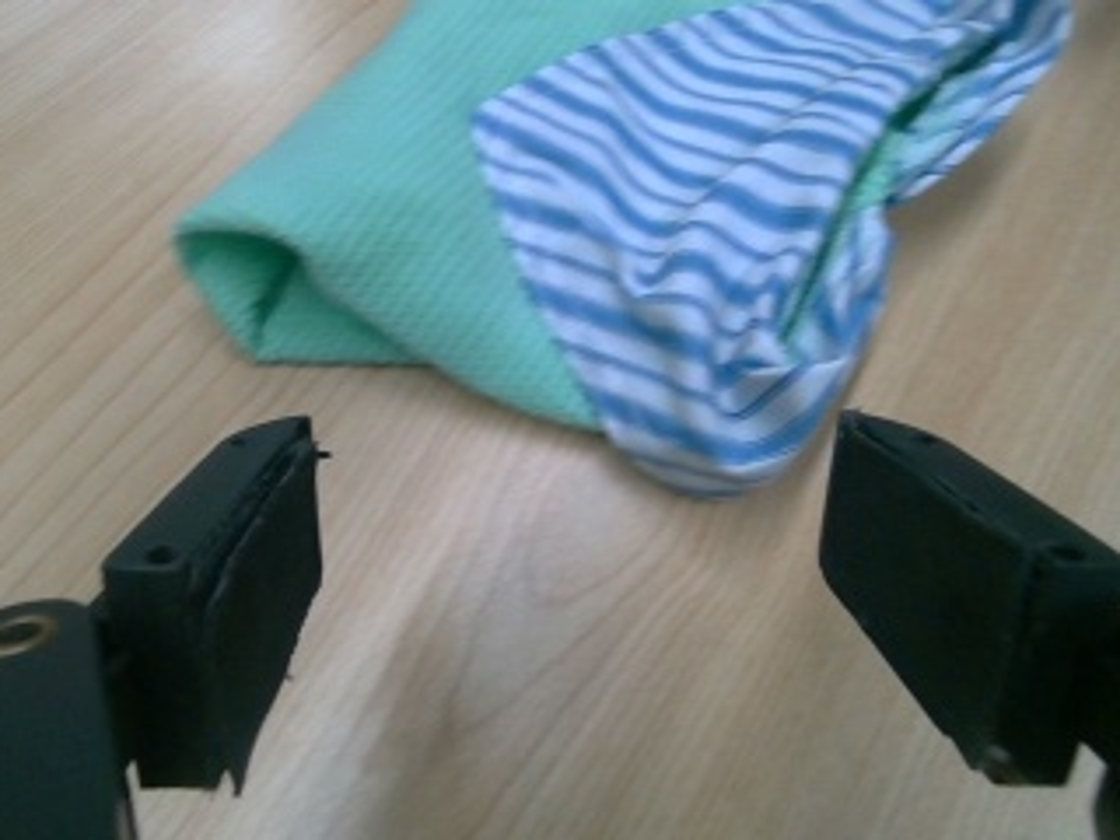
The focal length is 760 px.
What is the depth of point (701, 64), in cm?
18.2
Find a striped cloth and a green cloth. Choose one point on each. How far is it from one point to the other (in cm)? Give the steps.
Striped cloth: pixel (701, 155), depth ~ 17.0 cm
Green cloth: pixel (348, 257), depth ~ 15.0 cm
Gap in the image plane ~ 8.0 cm
Depth gap = 17.0 - 15.0 = 2.0 cm
Straight-line distance = sqrt(gap in the image plane**2 + depth gap**2) = sqrt(8.0**2 + 2.0**2) = 8.2 cm
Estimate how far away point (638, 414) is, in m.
0.14
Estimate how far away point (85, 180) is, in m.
0.20
